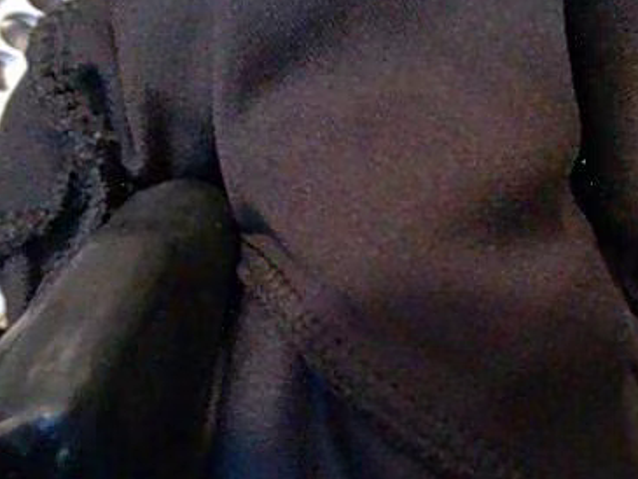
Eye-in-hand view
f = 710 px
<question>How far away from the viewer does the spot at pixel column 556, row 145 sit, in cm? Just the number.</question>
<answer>8.1</answer>
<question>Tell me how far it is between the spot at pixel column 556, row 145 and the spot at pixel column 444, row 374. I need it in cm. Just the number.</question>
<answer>3.0</answer>
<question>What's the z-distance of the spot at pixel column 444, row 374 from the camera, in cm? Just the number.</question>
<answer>8.2</answer>
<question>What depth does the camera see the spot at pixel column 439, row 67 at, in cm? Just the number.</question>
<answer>8.1</answer>
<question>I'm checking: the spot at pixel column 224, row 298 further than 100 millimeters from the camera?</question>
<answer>No.</answer>
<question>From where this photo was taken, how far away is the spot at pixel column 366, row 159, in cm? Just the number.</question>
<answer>8.1</answer>
